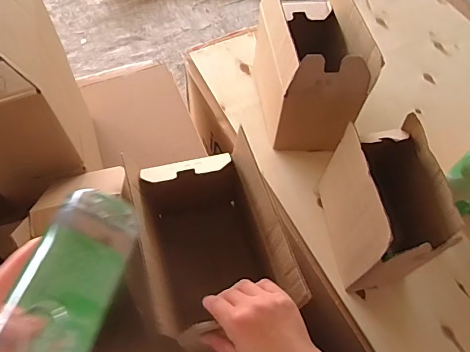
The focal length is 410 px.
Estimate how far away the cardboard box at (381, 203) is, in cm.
61.4
